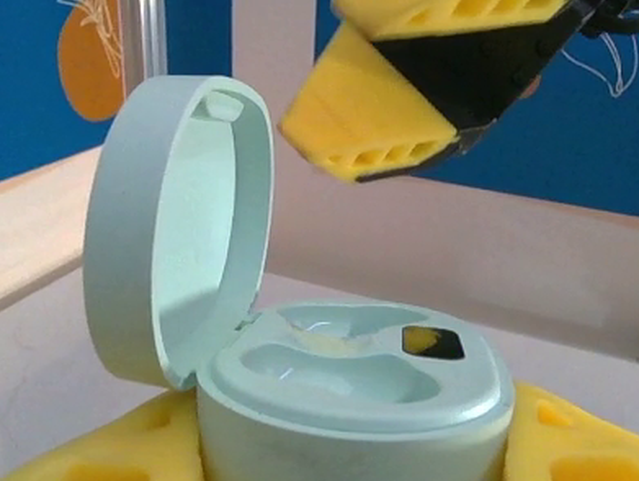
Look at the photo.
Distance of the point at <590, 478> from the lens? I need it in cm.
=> roughly 7.2 cm
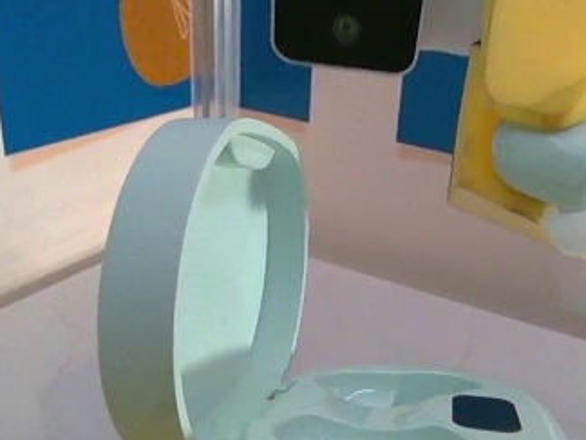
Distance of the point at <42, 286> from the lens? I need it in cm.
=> roughly 72.6 cm
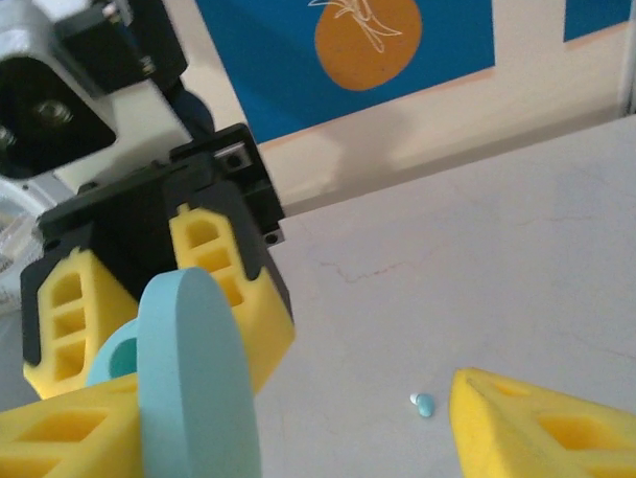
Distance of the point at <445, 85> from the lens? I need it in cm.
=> roughly 67.9 cm
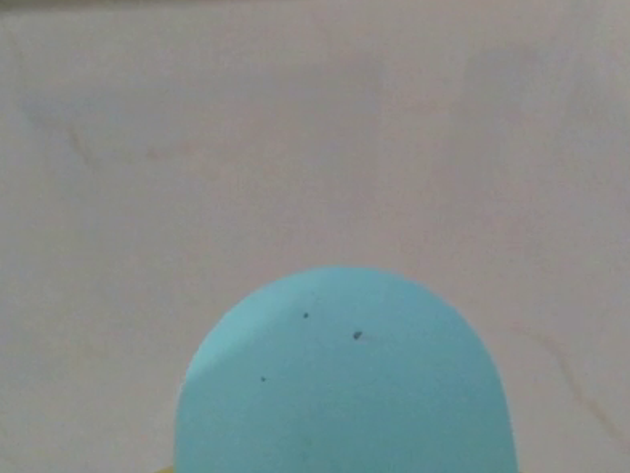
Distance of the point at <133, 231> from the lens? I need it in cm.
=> roughly 40.8 cm
